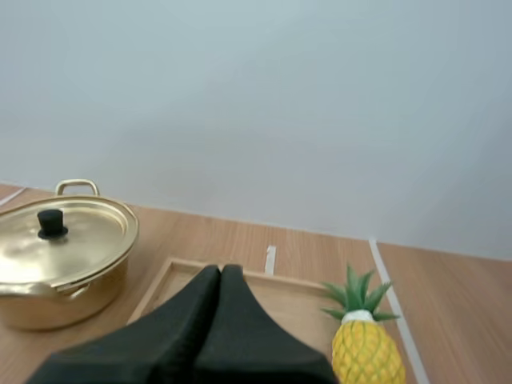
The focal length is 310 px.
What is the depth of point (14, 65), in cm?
45.9
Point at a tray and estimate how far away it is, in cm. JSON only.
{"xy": [292, 302], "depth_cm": 37.1}
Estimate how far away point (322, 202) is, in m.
0.502
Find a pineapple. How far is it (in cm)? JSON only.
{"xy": [365, 352], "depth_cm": 25.6}
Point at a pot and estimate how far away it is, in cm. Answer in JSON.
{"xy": [66, 244], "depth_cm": 31.9}
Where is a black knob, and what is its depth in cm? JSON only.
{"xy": [50, 218], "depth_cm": 31.5}
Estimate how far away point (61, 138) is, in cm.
50.6
